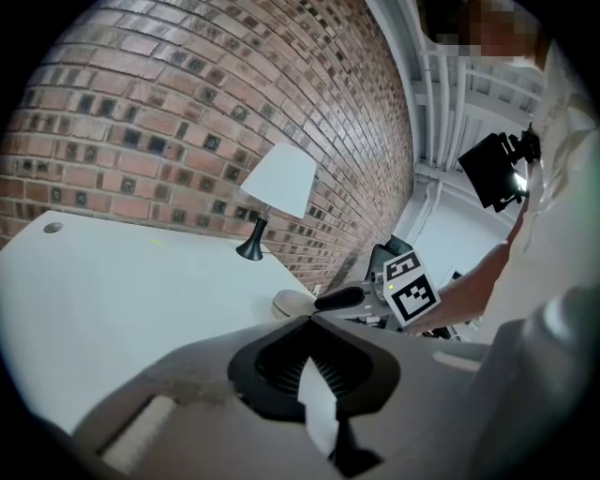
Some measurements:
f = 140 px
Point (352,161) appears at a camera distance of 30in.
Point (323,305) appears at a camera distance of 10in.
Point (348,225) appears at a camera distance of 44in.
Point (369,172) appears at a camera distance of 37in.
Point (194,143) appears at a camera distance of 11in.
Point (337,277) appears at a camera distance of 60in.
